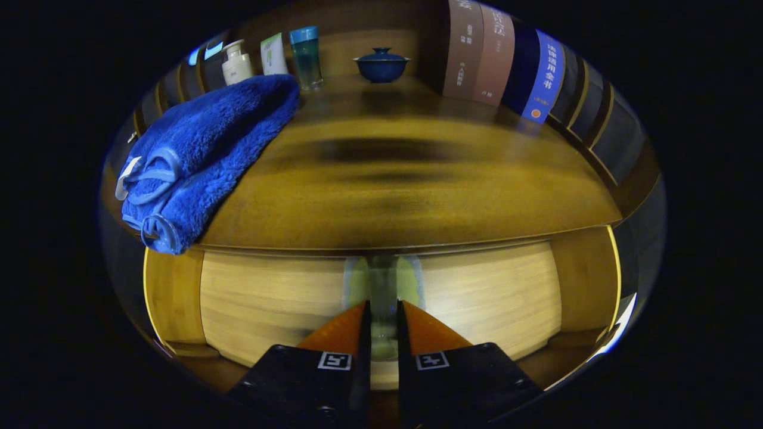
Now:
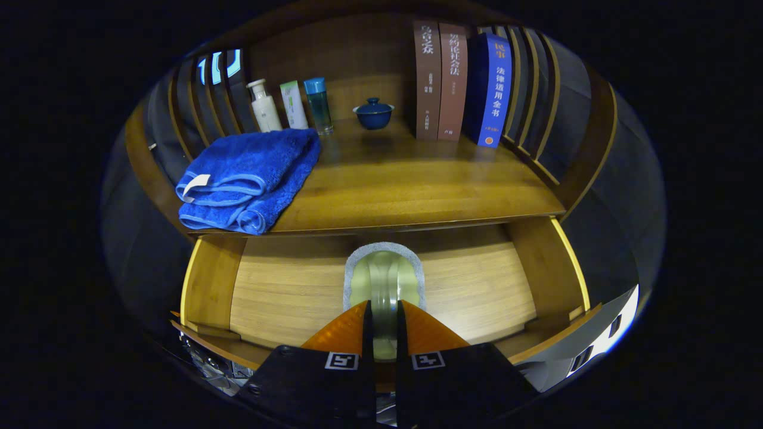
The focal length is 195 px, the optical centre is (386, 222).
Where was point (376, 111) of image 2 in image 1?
[385, 59]
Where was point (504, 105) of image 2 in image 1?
[557, 79]
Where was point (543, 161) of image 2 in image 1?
[599, 154]
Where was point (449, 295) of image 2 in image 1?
[476, 315]
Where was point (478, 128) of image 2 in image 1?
[525, 97]
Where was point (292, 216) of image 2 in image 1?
[233, 215]
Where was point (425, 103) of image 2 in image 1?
[460, 55]
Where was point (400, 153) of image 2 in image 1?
[423, 109]
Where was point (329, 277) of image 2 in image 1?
[311, 289]
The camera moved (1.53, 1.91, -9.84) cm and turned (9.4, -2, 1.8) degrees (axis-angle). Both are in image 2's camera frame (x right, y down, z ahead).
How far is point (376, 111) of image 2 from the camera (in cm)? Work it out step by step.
Same point in image 1: (385, 59)
Lens distortion: too large to triangulate
Depth by eye ≈ 27.7 cm
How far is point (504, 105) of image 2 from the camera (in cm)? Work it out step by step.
Same point in image 1: (557, 79)
Lens distortion: too large to triangulate
Depth by eye ≈ 19.8 cm
